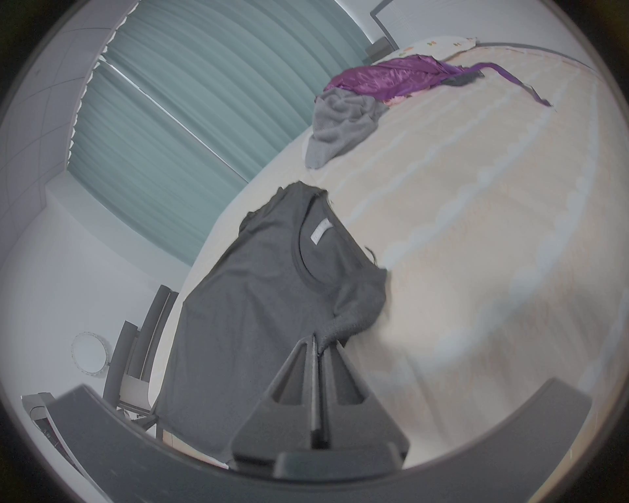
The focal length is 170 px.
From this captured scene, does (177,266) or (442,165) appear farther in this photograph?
(177,266)

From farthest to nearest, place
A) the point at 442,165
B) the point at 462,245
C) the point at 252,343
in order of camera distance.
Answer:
1. the point at 252,343
2. the point at 442,165
3. the point at 462,245

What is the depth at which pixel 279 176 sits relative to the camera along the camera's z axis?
0.565m

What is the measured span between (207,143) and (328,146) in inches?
63.22

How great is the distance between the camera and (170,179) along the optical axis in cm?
139.8

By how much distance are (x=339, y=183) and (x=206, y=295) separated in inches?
15.95

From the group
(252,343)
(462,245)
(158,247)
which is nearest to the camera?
(462,245)

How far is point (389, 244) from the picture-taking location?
14.0 centimetres

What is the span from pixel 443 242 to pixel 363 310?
3.06 inches

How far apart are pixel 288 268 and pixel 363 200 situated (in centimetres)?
12.5

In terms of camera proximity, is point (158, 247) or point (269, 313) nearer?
point (269, 313)

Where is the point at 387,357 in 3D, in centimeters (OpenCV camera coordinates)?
(4.6, 6.8, 9.3)

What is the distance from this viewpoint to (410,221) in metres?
0.136

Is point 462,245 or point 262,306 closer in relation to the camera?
point 462,245

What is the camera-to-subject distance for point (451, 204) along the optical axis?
115 mm

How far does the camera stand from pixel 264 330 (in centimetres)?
17.8

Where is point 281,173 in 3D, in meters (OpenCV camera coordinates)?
(-0.115, -0.277, 0.568)

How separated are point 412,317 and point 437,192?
0.114 m

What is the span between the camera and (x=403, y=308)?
105 millimetres

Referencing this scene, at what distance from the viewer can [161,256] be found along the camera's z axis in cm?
190.6

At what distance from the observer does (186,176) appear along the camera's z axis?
4.662 ft

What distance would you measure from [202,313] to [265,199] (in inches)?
14.29

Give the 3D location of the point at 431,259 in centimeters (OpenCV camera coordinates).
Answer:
(8.5, 0.6, 10.8)
